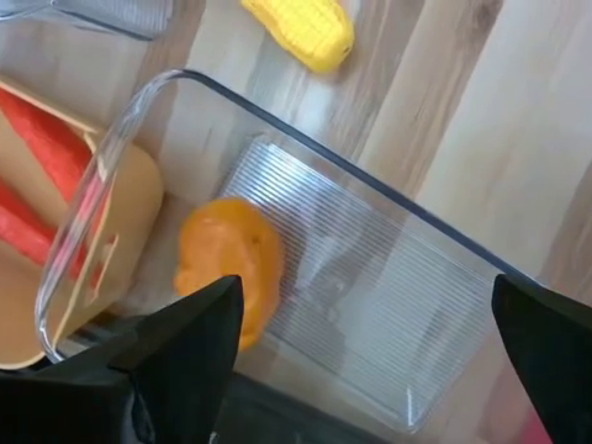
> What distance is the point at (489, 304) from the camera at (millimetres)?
255mm
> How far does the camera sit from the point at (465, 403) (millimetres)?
266mm
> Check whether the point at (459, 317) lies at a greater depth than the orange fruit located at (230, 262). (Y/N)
Y
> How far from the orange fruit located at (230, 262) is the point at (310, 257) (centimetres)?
7.0cm
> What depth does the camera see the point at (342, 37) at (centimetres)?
22.1cm
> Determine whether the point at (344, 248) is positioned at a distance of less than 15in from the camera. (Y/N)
Y
